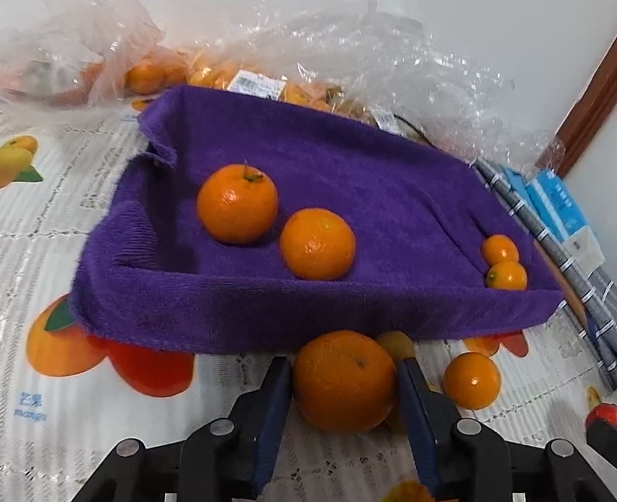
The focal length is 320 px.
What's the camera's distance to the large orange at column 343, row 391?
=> 105 mm
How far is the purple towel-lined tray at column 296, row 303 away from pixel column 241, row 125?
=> 190 mm
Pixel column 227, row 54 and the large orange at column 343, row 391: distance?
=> 371 mm
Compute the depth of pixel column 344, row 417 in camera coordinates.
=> 105 mm
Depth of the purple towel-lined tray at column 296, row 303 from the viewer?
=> 125 mm
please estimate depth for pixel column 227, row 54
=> 320 mm
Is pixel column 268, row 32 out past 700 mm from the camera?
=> no
